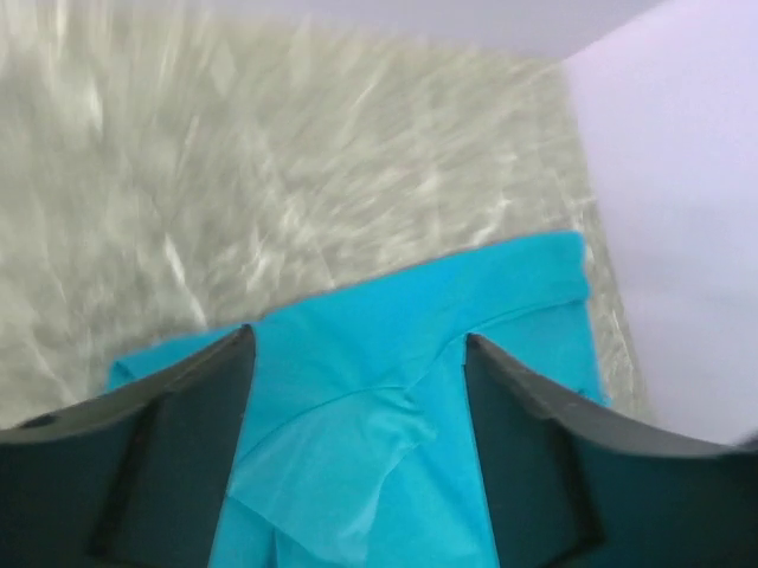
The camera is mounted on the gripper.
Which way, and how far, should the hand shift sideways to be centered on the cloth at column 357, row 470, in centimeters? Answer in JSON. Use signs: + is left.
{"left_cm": 1.1}
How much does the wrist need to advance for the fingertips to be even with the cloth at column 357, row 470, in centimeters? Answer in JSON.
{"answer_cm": 4.1}
